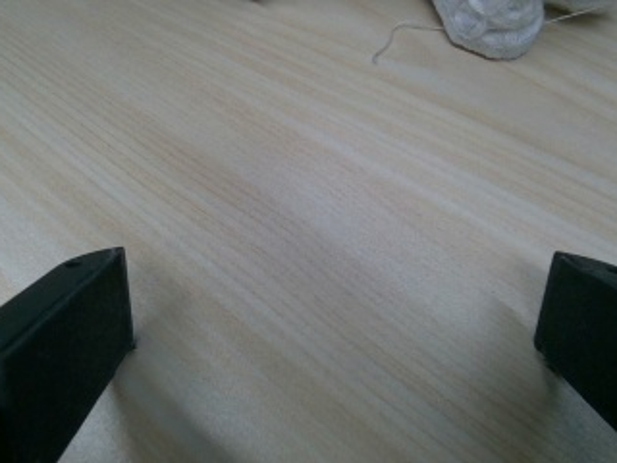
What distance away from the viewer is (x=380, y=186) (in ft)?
0.38

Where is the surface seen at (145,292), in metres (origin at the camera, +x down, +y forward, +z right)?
(0.015, 0.099, -0.039)

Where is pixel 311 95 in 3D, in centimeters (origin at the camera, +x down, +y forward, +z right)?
(-4.2, 13.1, 0.1)

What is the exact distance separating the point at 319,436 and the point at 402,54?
0.12 metres

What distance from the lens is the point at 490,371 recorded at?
0.307ft

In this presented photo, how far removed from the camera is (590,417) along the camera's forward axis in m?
0.09

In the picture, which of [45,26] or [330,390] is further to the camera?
[45,26]

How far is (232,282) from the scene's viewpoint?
101 millimetres

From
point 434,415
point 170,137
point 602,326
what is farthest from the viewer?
point 170,137

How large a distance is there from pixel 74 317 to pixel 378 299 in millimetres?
65

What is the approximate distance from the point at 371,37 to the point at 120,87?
0.278 ft

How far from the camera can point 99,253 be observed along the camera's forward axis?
7.4 cm

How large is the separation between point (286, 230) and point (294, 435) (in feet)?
0.16

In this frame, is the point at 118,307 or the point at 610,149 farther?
the point at 610,149

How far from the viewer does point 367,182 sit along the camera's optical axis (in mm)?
116

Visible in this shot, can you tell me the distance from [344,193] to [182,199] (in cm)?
4.4

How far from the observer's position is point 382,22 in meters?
0.15

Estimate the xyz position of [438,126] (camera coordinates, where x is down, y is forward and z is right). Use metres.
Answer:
(-0.031, 0.126, 0.039)

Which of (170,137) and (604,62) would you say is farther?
(604,62)

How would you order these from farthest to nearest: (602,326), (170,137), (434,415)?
(170,137)
(434,415)
(602,326)

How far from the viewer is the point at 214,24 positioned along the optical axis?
0.477 feet

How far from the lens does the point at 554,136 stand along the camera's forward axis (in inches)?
4.96

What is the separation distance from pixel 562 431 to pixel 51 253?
124 millimetres
